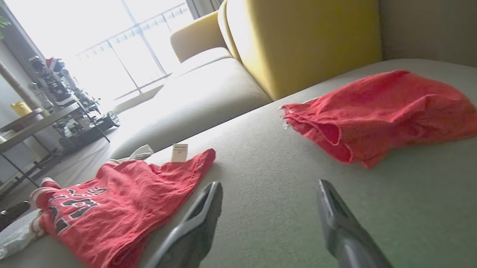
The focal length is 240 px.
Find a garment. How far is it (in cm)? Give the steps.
Location: (381, 101)
Edge pixels: (311, 139), (461, 93)
Size in pixels = sqrt((461 - 311)^2 + (139 - 93)^2) = 157 px
Real size ≈ 16.0 cm
Distance = focal length * real size / size in pixels = 240 * 16.0 / 157 = 24.5 cm
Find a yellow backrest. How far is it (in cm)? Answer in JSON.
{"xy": [303, 27], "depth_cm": 54.1}
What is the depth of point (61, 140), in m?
2.330
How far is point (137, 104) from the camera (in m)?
3.155
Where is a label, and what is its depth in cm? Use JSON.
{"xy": [182, 152], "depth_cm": 36.9}
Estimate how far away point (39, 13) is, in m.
2.524
